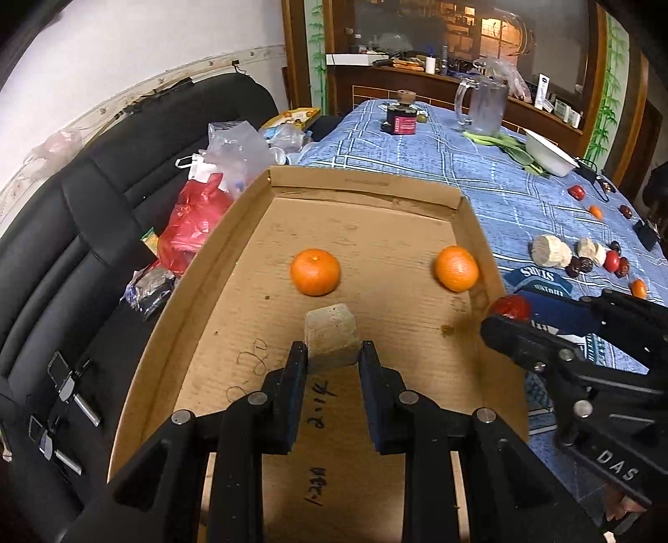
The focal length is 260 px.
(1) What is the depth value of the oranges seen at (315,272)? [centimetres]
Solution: ~16.4 cm.
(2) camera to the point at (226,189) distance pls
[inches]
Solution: ~25.0 in.
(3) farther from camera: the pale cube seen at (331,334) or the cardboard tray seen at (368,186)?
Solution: The cardboard tray.
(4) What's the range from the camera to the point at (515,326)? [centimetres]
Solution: ~9.2 cm.
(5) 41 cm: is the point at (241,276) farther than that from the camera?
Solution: No.
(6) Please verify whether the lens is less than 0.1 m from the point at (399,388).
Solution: Yes.
